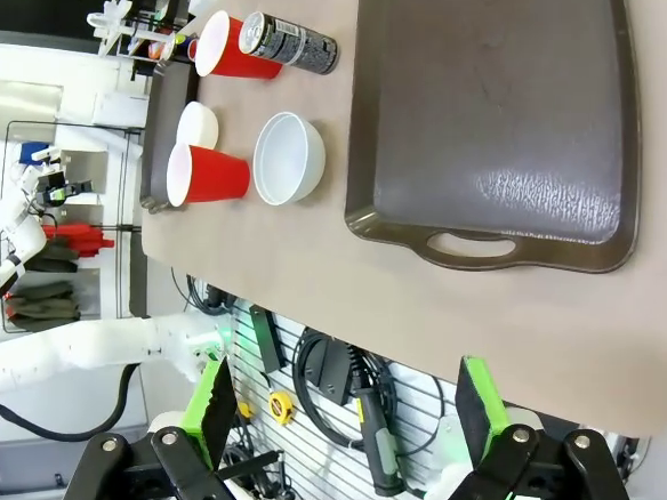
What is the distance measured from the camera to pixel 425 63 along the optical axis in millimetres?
380

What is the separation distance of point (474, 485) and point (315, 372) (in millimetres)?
673

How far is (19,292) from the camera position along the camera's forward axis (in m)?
3.010

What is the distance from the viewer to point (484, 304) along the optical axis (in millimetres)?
345

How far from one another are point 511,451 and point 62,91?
425.1cm

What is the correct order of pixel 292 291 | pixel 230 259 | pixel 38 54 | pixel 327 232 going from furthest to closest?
pixel 38 54 > pixel 230 259 > pixel 292 291 > pixel 327 232

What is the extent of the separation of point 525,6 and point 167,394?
433.5cm

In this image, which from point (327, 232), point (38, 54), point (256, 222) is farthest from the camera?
point (38, 54)

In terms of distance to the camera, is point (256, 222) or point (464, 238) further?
point (256, 222)

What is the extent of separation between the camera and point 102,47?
106.26 inches

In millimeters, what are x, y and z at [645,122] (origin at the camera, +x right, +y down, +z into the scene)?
(231, -94, 234)

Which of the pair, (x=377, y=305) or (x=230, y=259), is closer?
(x=377, y=305)

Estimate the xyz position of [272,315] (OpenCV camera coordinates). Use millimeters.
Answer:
(-127, 137, 850)

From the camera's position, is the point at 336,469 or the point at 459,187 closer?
the point at 459,187

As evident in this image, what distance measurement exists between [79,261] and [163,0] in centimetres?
247.5

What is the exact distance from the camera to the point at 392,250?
0.422m

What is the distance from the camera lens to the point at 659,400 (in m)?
0.225

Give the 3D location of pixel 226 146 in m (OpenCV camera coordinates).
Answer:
(-0.186, -0.180, 0.690)

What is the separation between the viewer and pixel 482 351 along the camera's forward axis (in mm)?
345

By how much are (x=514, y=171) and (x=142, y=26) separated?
3.010 m

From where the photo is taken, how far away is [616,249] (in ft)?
0.807

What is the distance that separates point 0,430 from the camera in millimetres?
2964

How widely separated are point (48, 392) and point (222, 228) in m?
4.075
